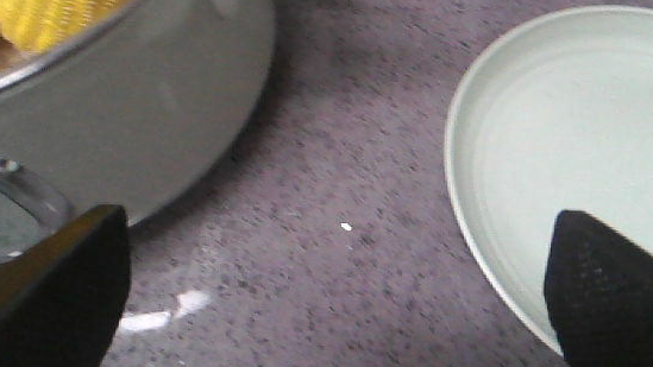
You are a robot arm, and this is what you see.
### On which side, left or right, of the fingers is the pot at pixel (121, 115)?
left

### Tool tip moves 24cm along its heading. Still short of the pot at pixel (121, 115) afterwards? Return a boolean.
false

